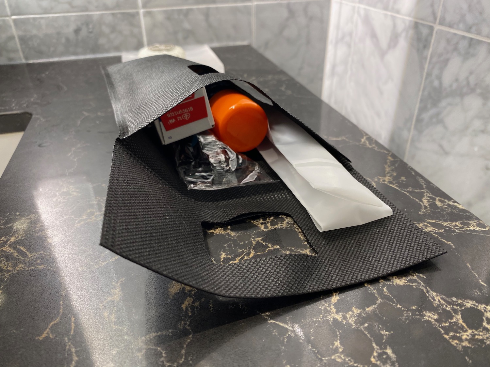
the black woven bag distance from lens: 36.8 centimeters
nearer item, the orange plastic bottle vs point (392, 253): point (392, 253)
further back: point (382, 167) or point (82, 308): point (382, 167)
